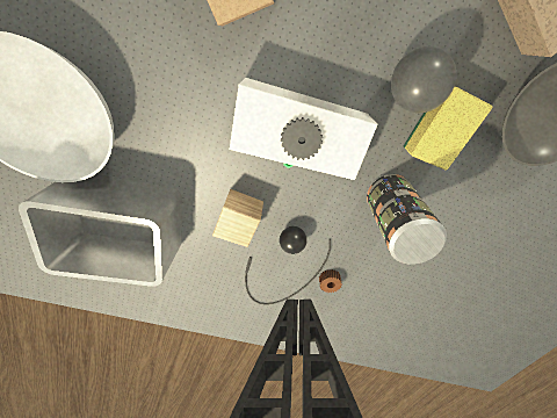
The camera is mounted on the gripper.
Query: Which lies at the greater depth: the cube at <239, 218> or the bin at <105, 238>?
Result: The bin.
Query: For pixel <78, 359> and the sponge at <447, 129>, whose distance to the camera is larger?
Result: Pixel <78, 359>.
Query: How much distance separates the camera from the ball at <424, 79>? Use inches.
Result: 10.5 in.
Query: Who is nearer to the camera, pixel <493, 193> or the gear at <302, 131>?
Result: The gear at <302, 131>.
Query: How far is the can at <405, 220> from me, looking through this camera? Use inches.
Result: 11.7 in.
